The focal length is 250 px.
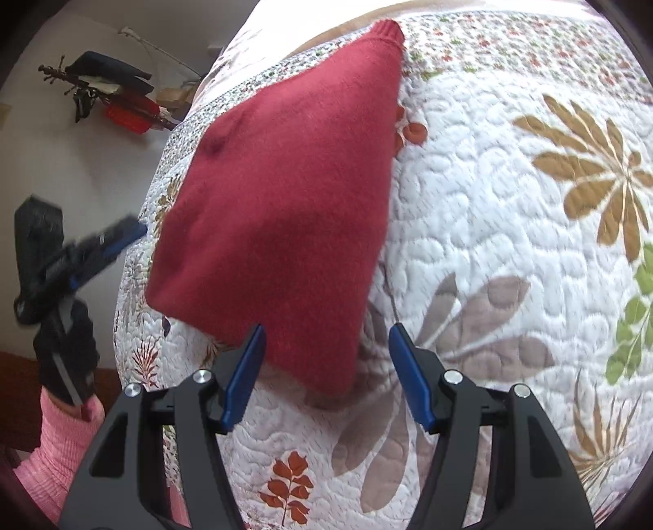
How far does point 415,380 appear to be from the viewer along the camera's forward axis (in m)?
0.081

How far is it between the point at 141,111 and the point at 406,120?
205.9cm

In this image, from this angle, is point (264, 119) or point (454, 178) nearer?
point (454, 178)

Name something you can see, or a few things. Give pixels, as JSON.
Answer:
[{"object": "pink knitted sleeve", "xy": [53, 453]}]

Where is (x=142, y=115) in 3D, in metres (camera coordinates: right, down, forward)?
(-1.398, -1.144, 1.227)

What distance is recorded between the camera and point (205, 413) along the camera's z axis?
6.1 cm

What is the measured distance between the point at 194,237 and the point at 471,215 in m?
0.216

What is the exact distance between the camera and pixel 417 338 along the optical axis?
0.131m

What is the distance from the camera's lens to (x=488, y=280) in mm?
117

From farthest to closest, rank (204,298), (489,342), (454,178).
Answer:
(204,298) → (454,178) → (489,342)

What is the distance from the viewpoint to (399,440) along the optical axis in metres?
0.121

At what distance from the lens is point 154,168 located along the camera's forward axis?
5.391 ft

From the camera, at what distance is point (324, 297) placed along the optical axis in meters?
0.131

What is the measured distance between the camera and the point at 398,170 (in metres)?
0.172

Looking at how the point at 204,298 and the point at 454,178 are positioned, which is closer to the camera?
the point at 454,178

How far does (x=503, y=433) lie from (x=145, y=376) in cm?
46.6

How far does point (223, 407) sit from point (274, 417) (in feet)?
0.433

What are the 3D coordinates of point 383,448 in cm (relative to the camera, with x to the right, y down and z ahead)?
(3.5, 11.3, 12.3)
